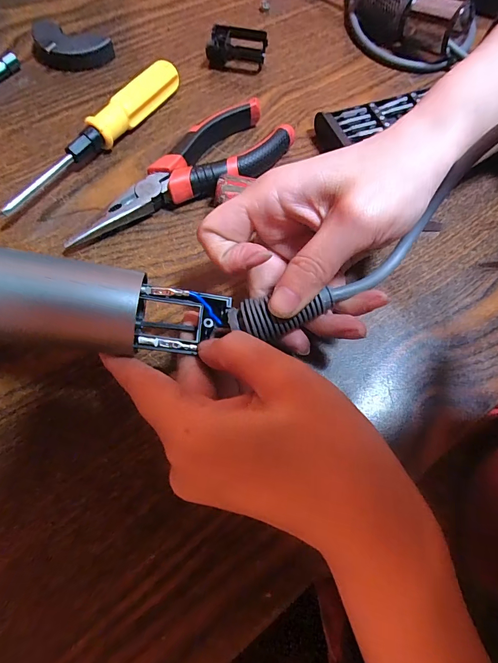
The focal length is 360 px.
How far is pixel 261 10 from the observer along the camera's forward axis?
31.1cm

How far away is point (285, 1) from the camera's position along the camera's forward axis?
320 mm

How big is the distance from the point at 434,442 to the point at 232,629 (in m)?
0.12

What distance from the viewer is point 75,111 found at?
0.26 meters

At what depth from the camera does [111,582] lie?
0.499ft

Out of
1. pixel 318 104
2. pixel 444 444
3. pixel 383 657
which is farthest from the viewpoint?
pixel 318 104

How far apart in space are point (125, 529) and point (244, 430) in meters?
0.08

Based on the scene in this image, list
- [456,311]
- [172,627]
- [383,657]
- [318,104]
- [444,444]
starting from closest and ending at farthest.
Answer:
[383,657] → [172,627] → [444,444] → [456,311] → [318,104]

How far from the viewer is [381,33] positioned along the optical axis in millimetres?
302

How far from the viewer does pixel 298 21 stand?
30.8cm

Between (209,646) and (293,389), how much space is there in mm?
112

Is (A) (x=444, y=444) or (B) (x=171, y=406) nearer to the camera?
(B) (x=171, y=406)

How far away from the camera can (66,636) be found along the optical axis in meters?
0.14

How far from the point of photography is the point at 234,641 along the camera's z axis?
0.14 m

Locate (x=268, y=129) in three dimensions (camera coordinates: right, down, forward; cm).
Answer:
(1.4, -14.6, 26.0)

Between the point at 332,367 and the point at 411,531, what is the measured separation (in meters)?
0.09

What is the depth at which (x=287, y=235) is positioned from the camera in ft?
0.56

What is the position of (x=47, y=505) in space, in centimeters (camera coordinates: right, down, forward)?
(-9.0, 7.8, 16.1)

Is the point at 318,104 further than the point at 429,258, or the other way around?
the point at 318,104

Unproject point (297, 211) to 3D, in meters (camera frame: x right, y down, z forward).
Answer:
(0.021, -0.052, 0.156)

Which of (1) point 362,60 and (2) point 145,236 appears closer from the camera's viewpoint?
(2) point 145,236

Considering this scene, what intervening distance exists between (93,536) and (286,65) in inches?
13.48

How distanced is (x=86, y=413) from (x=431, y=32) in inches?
14.25
